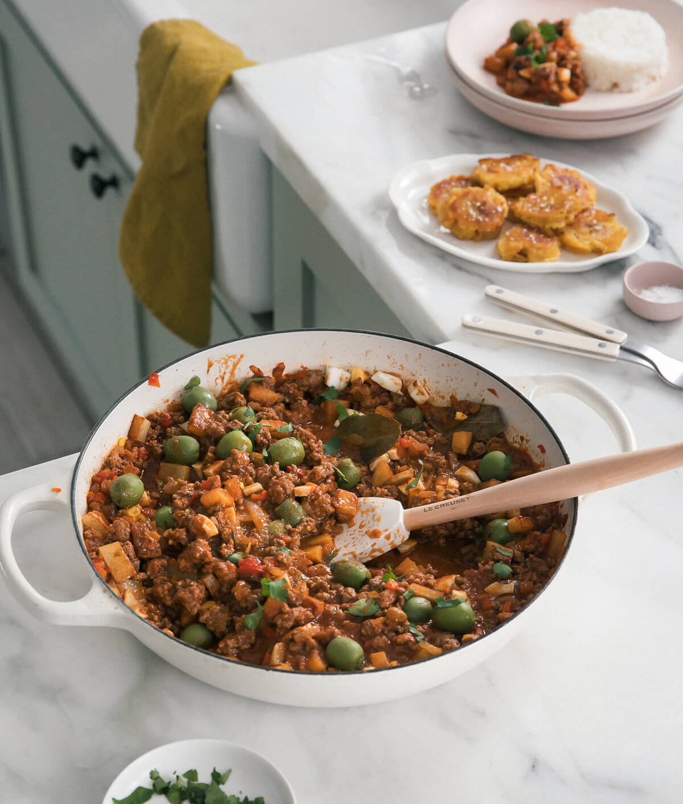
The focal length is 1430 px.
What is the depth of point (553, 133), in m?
1.267
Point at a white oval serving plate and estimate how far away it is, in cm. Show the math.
Location: (485, 250)
Edges: (389, 194), (644, 243)
Span in the image = sqrt((644 - 389)^2 + (243 - 194)^2) = 260 px
True span ≈ 21.7 cm
Distance from the camera = focal length * true span / span in the image = 1430 * 21.7 / 260 = 119.3 cm
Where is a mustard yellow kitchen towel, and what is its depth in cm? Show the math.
Location: (174, 173)
Edges: (169, 328), (181, 19)
Span in the image = sqrt((181 - 169)^2 + (328 - 19)^2) = 309 px
True span ≈ 30.3 cm
Distance from the camera = focal length * true span / span in the image = 1430 * 30.3 / 309 = 140.2 cm
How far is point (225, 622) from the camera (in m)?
0.877
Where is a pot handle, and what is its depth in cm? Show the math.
Location: (583, 395)
Edges: (505, 377), (634, 435)
Span in the image = sqrt((634 - 505)^2 + (435 - 377)^2) = 141 px
True span ≈ 9.6 cm
Distance from the camera = focal length * true span / span in the image = 1430 * 9.6 / 141 = 97.4 cm
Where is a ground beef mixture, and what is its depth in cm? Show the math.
Location: (280, 517)
Edges: (87, 513), (562, 537)
Span in the image = sqrt((562 - 87)^2 + (537 - 513)^2) = 476 px
True span ≈ 31.0 cm
Distance from the camera = focal length * true span / span in the image = 1430 * 31.0 / 476 = 93.1 cm
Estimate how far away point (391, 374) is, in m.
1.015
